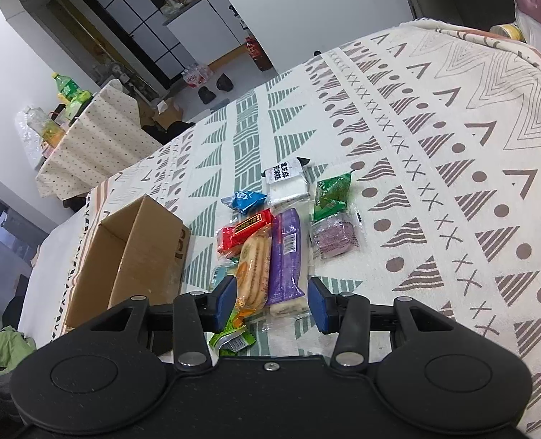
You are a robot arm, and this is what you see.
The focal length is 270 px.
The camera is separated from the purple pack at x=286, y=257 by twenty-six centimetres.
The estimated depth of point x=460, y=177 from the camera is twenty-two centimetres.
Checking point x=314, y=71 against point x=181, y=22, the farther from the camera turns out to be point x=181, y=22.
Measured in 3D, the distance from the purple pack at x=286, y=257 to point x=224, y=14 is two hundred sixty-four centimetres.
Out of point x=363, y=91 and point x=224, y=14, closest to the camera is point x=363, y=91.
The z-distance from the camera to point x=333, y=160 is thirty-four centimetres.
